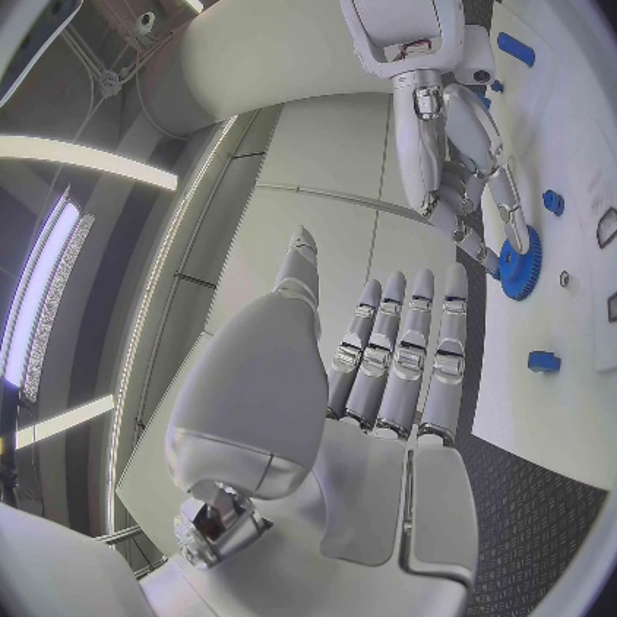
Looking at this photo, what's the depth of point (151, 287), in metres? 1.597 m
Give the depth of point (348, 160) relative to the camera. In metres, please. 1.080 m
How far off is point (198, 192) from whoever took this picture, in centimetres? 178.7 cm
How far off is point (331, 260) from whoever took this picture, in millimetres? 1019 mm
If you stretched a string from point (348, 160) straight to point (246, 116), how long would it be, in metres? 1.792 m
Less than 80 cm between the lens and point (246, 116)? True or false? false
